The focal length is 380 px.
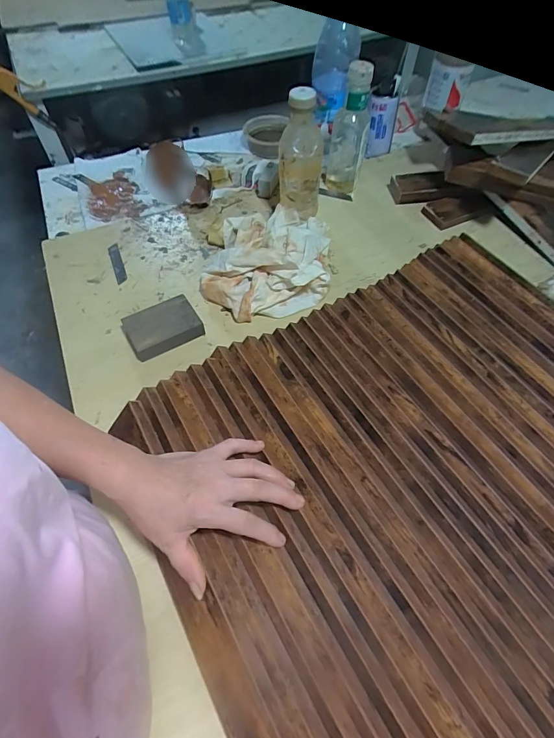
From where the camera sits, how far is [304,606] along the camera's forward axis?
33.9cm

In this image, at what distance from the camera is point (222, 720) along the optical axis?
0.324m

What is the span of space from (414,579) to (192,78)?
1.372 m

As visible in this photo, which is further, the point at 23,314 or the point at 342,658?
the point at 23,314

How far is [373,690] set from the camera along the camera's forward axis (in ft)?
1.014

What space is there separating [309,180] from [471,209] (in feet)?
1.042

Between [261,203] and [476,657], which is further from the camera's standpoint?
[261,203]

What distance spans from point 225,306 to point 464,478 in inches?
15.66

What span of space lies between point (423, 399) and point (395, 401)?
3.4 cm

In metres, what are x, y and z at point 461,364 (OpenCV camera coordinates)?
(0.236, -0.005, 0.482)

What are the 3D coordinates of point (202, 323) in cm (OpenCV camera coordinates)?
(-10.9, -6.6, 55.0)

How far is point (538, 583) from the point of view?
0.353 m

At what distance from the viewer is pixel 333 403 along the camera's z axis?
1.476 feet

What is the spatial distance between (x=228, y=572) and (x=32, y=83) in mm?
1339

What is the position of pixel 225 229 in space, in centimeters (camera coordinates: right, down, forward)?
(-8.9, -24.0, 65.0)

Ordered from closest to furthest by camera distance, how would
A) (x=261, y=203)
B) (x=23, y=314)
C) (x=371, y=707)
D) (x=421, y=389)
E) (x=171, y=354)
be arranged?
(x=371, y=707) → (x=421, y=389) → (x=171, y=354) → (x=261, y=203) → (x=23, y=314)

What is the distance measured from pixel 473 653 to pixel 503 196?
0.717 m

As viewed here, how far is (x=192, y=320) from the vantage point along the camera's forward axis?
0.548 metres

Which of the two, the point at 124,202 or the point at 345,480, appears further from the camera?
the point at 124,202

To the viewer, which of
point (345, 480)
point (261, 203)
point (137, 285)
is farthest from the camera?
point (261, 203)

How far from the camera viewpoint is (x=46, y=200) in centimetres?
75.4

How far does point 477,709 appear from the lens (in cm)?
30.3

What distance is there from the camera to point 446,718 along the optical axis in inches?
11.79
